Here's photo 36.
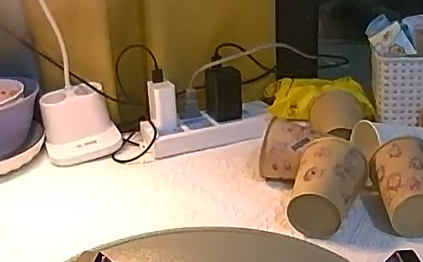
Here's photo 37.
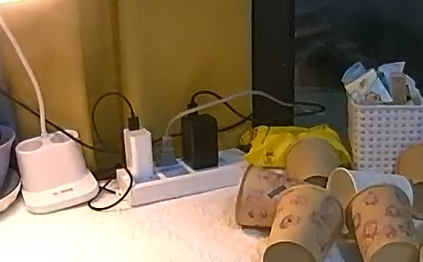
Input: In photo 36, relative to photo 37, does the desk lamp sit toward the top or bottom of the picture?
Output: top
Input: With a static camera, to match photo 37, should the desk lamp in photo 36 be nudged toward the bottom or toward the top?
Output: toward the bottom
